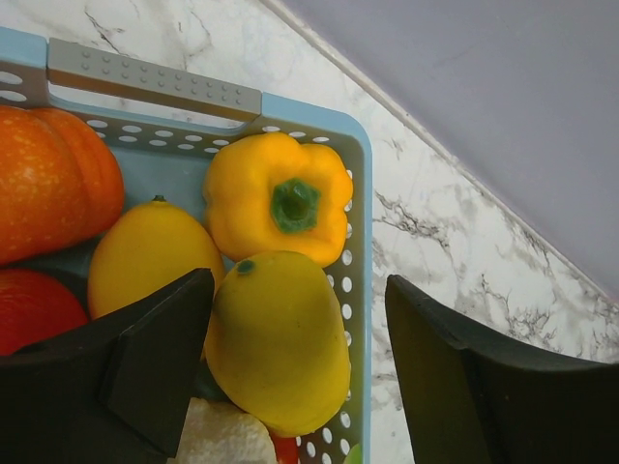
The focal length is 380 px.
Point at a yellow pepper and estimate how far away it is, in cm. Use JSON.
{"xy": [276, 192], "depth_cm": 17.8}
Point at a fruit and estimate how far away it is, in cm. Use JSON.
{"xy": [276, 350], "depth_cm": 13.0}
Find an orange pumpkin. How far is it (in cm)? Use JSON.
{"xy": [61, 179], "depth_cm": 13.3}
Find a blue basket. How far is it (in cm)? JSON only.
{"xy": [164, 155], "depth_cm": 22.1}
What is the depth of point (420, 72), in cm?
29.5
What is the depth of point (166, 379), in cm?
10.6
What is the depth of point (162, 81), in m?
0.15
